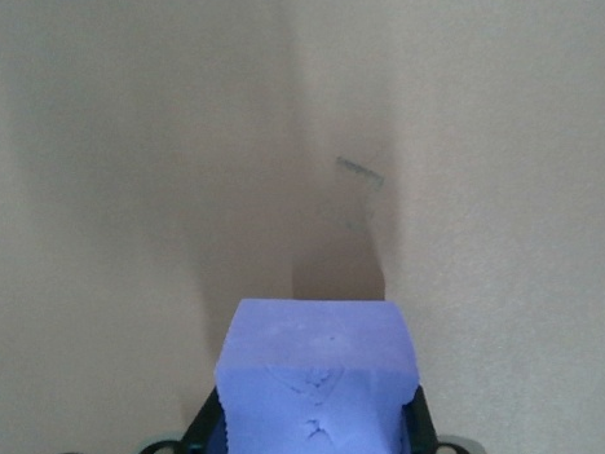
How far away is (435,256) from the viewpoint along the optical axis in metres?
0.196

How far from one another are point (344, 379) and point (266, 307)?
0.046 meters

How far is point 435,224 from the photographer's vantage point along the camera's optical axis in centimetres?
19.4

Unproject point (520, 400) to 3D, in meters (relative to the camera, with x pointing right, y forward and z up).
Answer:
(0.093, 0.204, -0.074)

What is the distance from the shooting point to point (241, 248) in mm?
205

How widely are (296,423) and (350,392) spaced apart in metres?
0.017

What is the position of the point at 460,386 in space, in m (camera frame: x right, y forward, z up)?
(0.067, 0.206, -0.068)

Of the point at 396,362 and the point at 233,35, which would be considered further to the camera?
the point at 233,35

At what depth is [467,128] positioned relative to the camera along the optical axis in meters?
0.185

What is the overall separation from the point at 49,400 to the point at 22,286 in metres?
0.053

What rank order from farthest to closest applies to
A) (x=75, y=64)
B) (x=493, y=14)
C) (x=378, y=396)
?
(x=75, y=64)
(x=493, y=14)
(x=378, y=396)

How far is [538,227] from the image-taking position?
189 millimetres

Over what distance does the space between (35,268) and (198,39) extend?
0.115 meters

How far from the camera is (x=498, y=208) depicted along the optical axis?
0.622 feet

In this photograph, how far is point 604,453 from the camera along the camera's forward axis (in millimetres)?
204

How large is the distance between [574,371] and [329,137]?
14.1 centimetres

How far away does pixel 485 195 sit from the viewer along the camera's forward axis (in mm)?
189

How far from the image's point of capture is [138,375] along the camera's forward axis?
0.726 ft

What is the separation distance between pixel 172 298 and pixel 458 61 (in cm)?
14.6

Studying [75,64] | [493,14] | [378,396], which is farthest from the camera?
[75,64]

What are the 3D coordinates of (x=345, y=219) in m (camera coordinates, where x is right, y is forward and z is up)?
(0.017, 0.197, 0.003)

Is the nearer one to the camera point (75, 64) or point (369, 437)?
point (369, 437)
